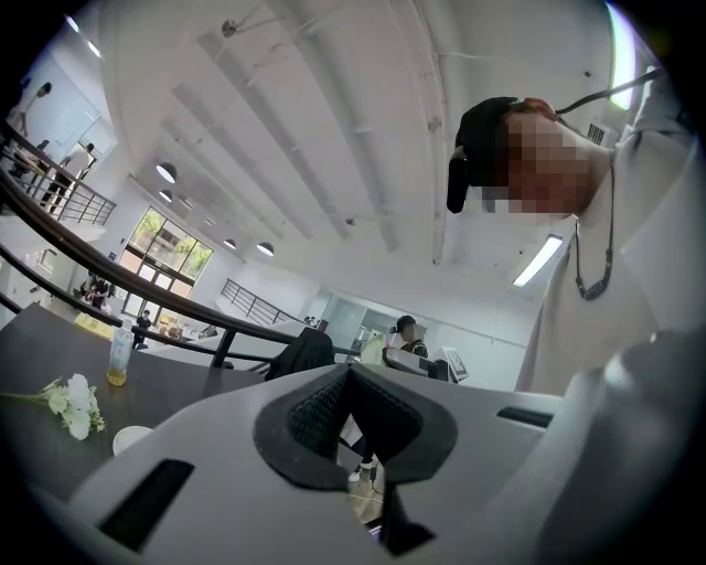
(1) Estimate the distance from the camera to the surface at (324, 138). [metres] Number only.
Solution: 2.20
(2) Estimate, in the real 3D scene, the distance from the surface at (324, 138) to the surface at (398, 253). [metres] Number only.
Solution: 2.95
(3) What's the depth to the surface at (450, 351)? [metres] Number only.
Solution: 0.27
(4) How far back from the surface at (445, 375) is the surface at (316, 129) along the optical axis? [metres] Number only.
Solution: 1.87
